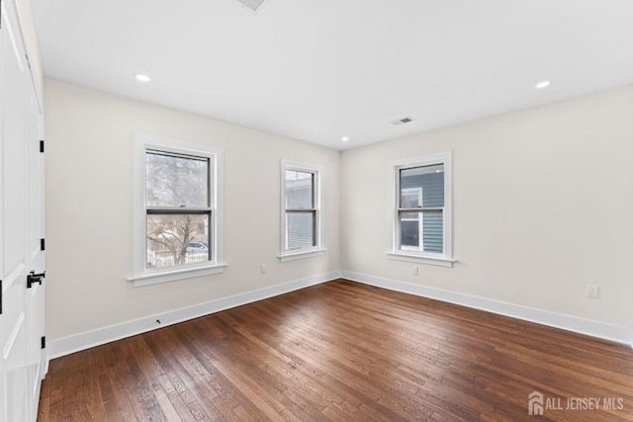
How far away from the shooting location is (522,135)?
3270 millimetres

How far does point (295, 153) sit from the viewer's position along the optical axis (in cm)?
456

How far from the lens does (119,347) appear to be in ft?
8.60

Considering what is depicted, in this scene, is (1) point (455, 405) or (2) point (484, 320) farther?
(2) point (484, 320)

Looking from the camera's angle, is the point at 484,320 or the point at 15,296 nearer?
the point at 15,296

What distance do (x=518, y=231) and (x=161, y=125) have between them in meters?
4.42

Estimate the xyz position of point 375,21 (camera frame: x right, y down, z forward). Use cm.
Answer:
(39, -125, 178)

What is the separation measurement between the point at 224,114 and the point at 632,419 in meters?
4.39

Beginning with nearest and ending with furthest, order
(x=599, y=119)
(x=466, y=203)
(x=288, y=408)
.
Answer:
(x=288, y=408) < (x=599, y=119) < (x=466, y=203)

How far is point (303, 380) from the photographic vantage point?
210 cm

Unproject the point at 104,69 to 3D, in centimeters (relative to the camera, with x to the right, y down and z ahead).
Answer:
(-183, -122, 234)

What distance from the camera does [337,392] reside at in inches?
77.3

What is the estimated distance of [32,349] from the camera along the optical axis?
5.04 ft

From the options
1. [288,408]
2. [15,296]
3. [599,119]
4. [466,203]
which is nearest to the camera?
[15,296]

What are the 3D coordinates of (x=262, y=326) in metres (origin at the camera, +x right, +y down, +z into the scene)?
(-0.61, 1.32, 3.09)

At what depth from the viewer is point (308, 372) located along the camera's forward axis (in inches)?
87.2

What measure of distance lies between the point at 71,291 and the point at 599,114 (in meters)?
5.53

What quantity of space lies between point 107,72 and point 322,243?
148 inches

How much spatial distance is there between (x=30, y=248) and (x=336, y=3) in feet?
7.43

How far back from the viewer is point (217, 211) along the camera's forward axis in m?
3.55

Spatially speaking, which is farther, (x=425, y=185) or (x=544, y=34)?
(x=425, y=185)

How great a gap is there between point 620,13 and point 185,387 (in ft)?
12.8

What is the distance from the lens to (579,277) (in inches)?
115
